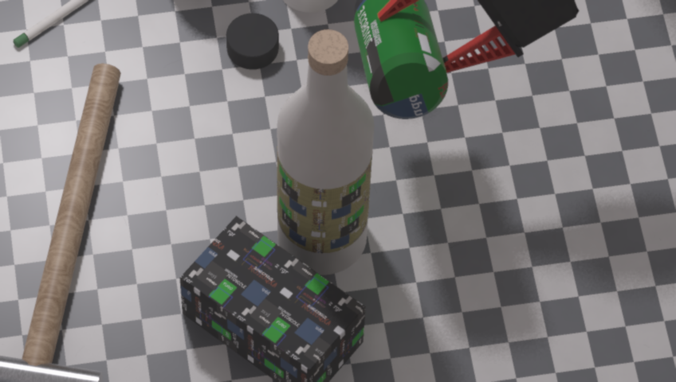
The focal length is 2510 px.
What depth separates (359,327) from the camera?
2.043 metres

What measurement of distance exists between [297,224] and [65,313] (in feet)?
0.697

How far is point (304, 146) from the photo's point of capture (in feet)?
6.364

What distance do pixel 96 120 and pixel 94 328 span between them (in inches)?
7.36

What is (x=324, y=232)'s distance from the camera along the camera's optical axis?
204.2 cm

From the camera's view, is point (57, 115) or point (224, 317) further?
point (57, 115)

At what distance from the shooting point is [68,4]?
2.224 metres

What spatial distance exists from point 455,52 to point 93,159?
0.327 metres

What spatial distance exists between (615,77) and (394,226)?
24.8 cm

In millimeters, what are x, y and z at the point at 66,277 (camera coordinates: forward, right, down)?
(2080, -225, 72)

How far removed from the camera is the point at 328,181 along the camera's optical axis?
1.967m

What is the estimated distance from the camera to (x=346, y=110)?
192.1cm

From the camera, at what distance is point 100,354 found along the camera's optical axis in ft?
6.790

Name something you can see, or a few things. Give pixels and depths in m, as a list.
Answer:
- jar (401, 59): 1.970 m
- cylinder (252, 40): 2.194 m

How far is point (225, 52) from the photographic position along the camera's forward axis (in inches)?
87.14

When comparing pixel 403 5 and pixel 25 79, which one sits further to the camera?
pixel 25 79

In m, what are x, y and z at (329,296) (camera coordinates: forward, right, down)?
(2.024, -0.007, 0.085)
